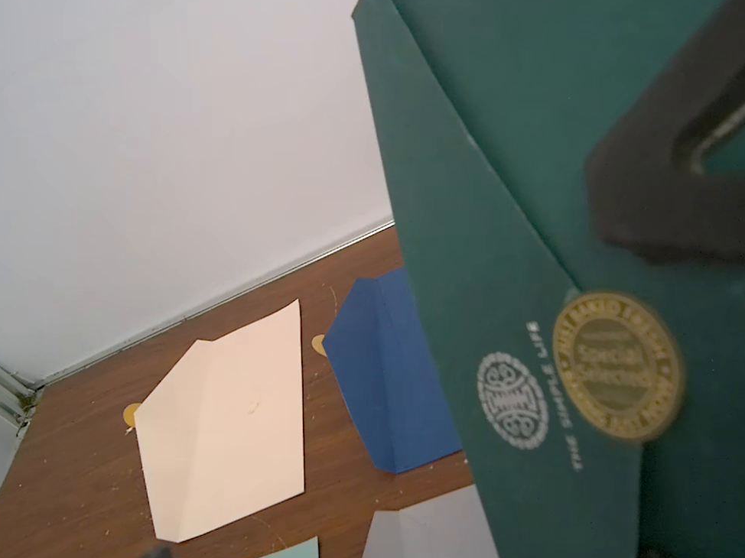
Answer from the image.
I'd like to know the width of the white envelope seen at (219,421).
[a] 81 millimeters [b] 150 millimeters
Answer:
b
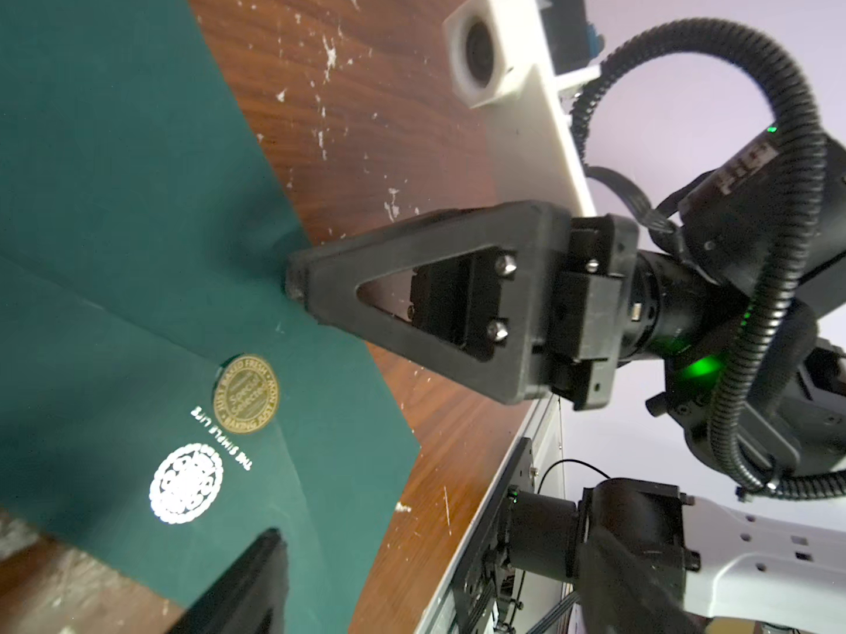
I'd like to know the width of the round gold seal.
Answer:
22 millimeters
